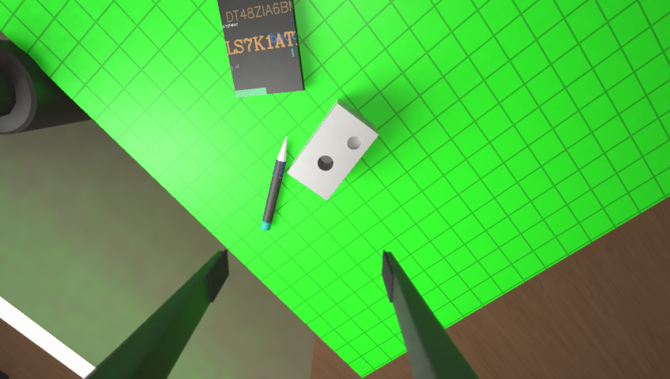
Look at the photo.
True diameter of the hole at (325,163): 14 mm
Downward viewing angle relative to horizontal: 71 deg
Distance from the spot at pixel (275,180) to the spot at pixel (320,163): 64 mm
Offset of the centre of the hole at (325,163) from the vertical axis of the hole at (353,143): 31 mm
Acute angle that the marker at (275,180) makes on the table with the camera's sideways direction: 74 deg
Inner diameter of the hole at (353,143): 12 mm
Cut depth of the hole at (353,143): 8 mm
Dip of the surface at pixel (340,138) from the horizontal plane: 0 deg
